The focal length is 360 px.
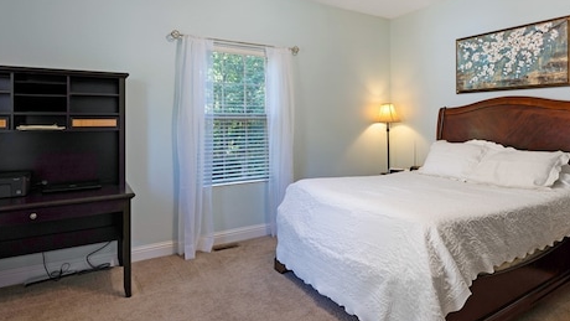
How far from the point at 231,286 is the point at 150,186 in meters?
1.23

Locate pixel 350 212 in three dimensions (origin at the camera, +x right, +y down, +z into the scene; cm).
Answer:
(40, 31, 214)

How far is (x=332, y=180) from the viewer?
285 cm

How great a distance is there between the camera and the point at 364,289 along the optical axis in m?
1.95

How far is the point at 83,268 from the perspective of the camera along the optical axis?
3.12m

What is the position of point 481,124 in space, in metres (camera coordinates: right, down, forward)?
(2.00, -0.37, 3.45)

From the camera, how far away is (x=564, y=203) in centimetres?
230

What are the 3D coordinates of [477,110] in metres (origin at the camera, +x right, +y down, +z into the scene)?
(1.99, -0.51, 3.50)

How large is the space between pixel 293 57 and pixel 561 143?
2678mm

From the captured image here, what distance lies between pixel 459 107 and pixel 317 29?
1.81 m

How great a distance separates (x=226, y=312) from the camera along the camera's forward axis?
7.76 ft

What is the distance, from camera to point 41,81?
277 cm

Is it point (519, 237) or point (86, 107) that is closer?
point (519, 237)

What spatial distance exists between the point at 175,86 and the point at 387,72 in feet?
8.82

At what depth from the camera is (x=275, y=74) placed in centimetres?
372

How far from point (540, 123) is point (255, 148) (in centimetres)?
272

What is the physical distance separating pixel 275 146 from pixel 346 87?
1226 mm

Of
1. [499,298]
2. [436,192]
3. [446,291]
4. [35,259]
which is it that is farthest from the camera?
[35,259]

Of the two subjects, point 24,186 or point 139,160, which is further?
point 139,160

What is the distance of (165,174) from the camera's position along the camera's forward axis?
341 cm

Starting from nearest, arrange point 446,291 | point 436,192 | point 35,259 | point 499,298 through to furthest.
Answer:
point 446,291 < point 499,298 < point 436,192 < point 35,259

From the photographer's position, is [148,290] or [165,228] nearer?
[148,290]

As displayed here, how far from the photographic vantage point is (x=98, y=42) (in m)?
3.08
